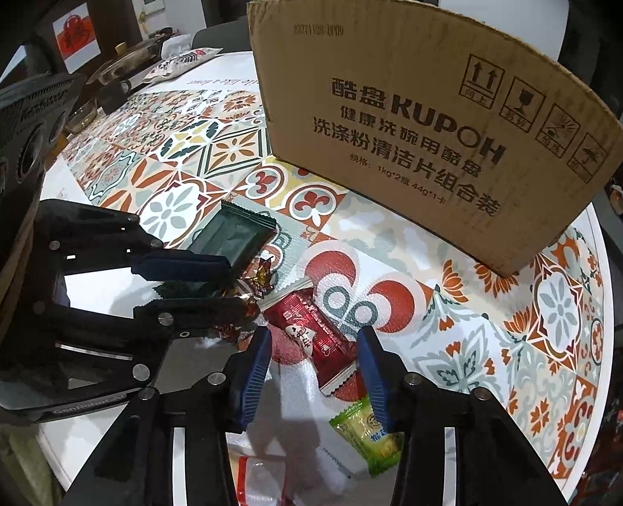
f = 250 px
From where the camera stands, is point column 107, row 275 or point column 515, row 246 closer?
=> point column 515, row 246
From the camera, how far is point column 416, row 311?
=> 0.144 metres
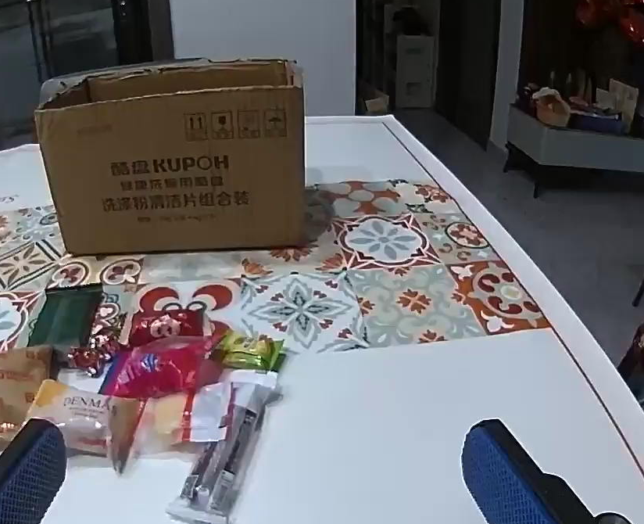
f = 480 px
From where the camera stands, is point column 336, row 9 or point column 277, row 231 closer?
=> point column 277, row 231
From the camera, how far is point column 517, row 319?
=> 0.367 metres
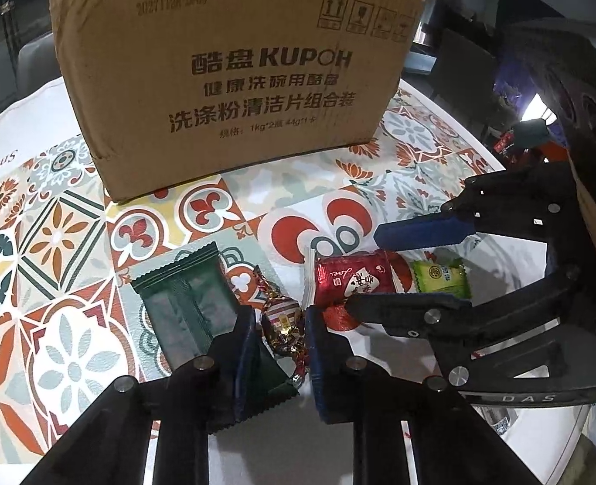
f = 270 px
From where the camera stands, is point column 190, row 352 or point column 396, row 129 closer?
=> point column 190, row 352
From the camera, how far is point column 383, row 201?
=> 0.204 metres
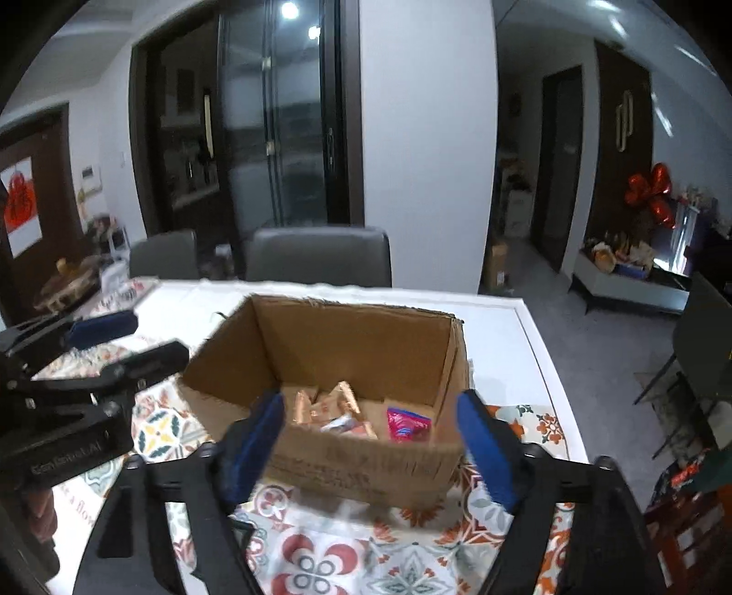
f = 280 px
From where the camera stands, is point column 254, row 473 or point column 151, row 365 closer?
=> point column 254, row 473
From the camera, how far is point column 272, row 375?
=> 0.364 metres
